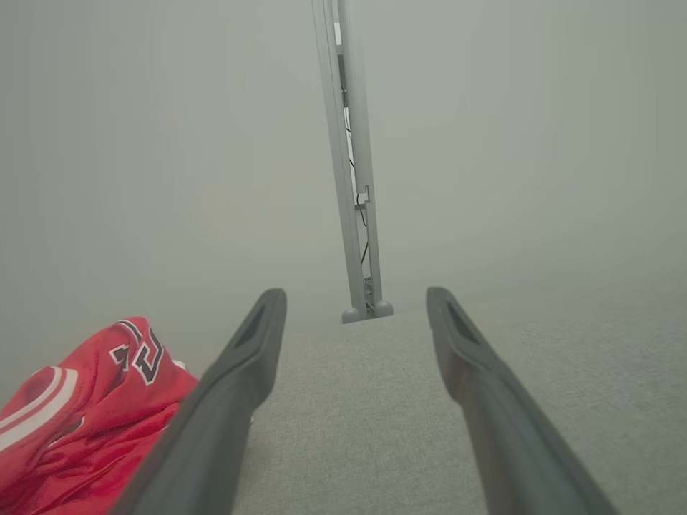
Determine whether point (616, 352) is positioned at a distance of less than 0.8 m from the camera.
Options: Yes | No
Yes
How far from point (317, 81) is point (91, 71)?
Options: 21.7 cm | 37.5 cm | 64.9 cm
37.5 cm
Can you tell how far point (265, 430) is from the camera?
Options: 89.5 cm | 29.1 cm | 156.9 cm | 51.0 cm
29.1 cm
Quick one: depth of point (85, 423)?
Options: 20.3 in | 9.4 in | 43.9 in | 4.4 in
9.4 in
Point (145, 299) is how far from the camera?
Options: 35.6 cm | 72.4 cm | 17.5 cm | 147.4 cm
72.4 cm
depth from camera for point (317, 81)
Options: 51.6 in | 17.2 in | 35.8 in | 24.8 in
24.8 in
